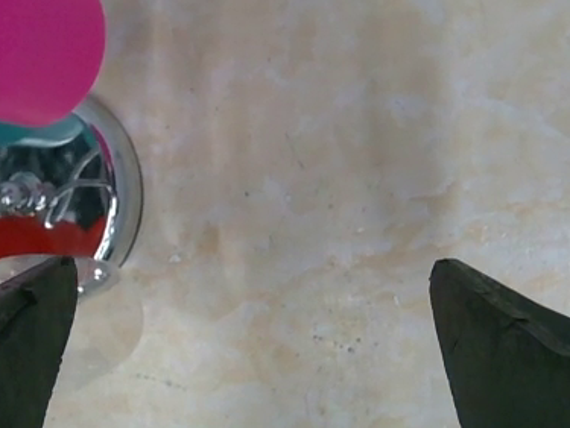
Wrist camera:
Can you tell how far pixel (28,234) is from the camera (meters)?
0.388 m
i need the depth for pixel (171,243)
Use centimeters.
37.7 cm
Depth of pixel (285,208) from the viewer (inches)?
13.9 in
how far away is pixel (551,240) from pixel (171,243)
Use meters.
0.220 m
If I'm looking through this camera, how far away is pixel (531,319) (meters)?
0.103 m
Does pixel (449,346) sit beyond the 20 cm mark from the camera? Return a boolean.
False
